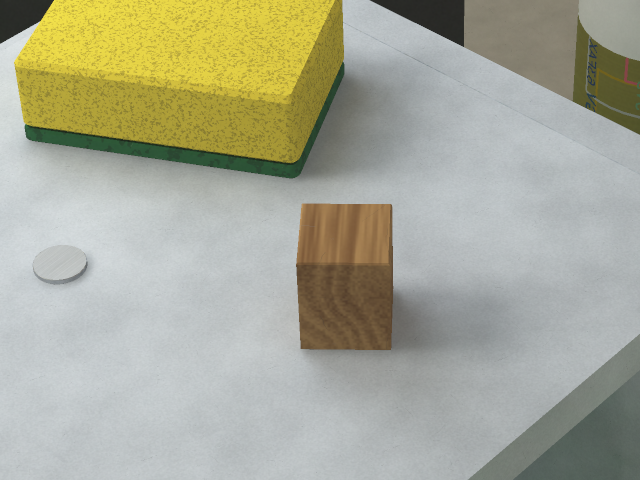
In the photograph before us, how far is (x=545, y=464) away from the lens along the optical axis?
835 mm

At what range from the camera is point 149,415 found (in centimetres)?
62.4

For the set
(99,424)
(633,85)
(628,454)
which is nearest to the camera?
(99,424)

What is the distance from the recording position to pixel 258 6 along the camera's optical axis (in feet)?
2.393

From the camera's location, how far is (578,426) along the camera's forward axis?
80.5 centimetres

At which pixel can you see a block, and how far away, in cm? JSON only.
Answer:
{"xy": [345, 276], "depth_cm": 62.2}

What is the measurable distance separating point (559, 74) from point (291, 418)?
224.9cm

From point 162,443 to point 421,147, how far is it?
0.166 m

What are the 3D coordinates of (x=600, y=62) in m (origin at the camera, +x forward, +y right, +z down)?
(0.987, 0.137, -0.087)

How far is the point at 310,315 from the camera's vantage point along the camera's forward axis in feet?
2.079

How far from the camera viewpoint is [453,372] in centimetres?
63.4

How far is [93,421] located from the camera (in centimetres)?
62.3

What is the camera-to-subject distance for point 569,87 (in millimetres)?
2801

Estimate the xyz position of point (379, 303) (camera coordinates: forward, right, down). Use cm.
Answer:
(62.9, 1.9, 2.0)

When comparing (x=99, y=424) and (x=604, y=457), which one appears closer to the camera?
(x=99, y=424)

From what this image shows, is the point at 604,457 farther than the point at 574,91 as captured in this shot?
No

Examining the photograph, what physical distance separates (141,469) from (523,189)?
0.586ft

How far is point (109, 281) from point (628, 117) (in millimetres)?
398
